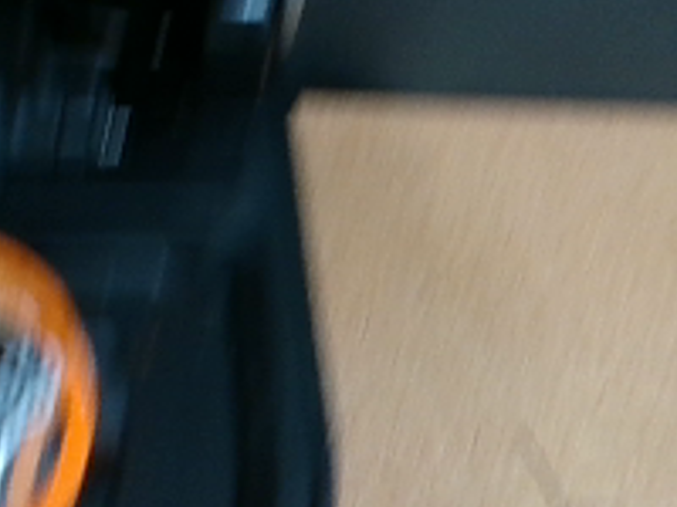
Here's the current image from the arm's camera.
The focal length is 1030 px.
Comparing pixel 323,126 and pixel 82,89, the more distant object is pixel 323,126.
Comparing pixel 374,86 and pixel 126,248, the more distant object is pixel 374,86.
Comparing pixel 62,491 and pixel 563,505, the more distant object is pixel 563,505.
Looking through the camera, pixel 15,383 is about 14 cm away.
